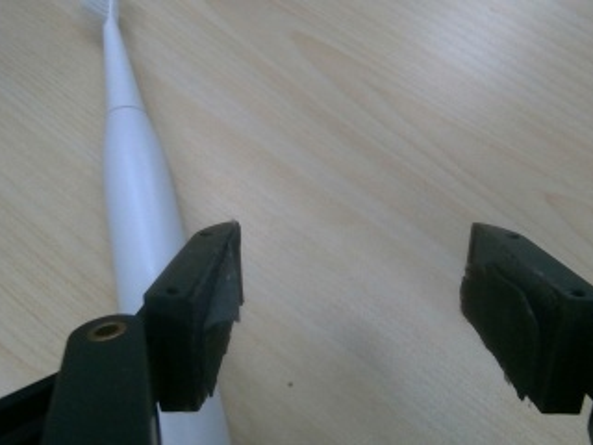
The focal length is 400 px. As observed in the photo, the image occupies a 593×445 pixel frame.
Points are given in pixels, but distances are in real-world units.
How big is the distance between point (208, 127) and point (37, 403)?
14.2 centimetres

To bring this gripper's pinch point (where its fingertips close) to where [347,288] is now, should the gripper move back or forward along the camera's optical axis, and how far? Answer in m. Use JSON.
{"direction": "forward", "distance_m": 0.048}

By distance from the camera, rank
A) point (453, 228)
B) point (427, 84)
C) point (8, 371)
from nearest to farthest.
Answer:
point (8, 371) → point (453, 228) → point (427, 84)

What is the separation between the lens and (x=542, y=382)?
0.07 metres

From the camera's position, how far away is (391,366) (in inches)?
5.89

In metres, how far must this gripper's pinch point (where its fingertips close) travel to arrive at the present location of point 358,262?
0.06

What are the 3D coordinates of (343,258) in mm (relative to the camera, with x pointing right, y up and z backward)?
(20, -15, -165)

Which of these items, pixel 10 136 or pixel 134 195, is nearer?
pixel 134 195

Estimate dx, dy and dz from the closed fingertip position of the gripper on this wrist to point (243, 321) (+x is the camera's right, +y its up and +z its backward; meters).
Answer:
(-0.034, -0.031, -0.042)

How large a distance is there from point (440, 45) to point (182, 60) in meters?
0.13

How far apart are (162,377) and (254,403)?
0.274ft

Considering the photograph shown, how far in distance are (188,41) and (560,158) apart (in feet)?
0.63

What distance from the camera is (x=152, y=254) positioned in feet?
0.47

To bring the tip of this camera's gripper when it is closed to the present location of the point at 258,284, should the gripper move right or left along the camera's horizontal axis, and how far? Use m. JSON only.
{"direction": "left", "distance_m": 0.029}

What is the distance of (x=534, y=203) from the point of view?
0.586ft

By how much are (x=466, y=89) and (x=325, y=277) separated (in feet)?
0.41

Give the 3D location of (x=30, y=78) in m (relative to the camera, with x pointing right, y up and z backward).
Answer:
(-0.122, 0.066, -0.190)

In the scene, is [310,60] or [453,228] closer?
[453,228]

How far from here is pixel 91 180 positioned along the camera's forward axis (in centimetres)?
17.3

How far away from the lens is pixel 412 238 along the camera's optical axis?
0.17m

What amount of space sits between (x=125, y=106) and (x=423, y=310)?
0.476ft

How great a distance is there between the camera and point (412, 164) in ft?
0.60

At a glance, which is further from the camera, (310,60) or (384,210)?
(310,60)

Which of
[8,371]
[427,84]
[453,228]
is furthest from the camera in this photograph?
[427,84]

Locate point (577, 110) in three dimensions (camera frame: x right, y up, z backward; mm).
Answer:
(145, 58, -200)

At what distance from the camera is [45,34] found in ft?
0.66

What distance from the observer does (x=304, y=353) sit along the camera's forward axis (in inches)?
5.92
